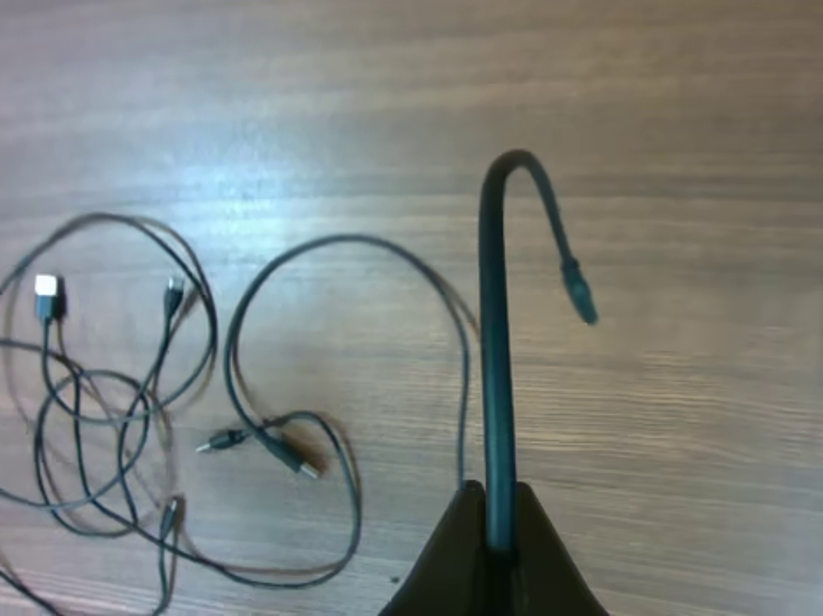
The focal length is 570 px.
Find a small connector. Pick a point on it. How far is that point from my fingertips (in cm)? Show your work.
Where the fingertips would meet: pixel (496, 508), depth ≈ 9.5 cm
Small connector: pixel (51, 308), depth ≈ 39.7 cm
Ahead = object depth - fingertip depth = 39.7 - 9.5 = 30.2 cm
Right of the fingertips ≈ -31.5 cm
Down from the fingertips ≈ -3.0 cm
Total distance = sqrt(ahead^2 + right^2 + down^2) = sqrt(30.2^2 + (-31.5)^2 + (-3.0)^2) = 43.7 cm
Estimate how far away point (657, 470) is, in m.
0.334
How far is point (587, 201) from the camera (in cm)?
33.1
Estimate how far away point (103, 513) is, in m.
0.405
